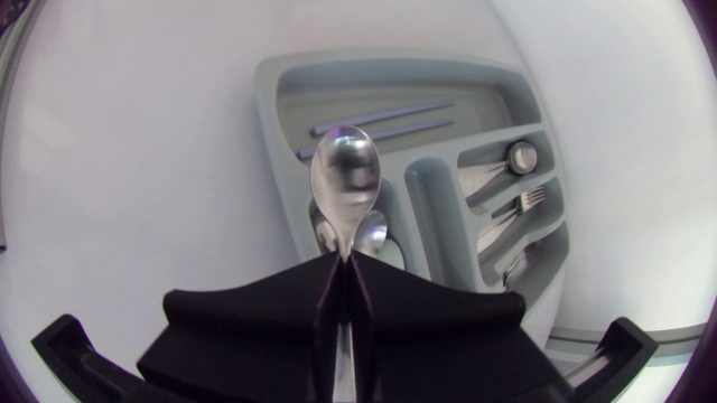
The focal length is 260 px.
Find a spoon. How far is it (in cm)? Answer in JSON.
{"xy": [344, 174], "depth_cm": 10.2}
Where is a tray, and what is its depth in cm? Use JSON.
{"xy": [317, 87], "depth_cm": 18.6}
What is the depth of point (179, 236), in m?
0.136
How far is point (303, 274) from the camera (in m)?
0.072
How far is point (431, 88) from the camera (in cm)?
24.6
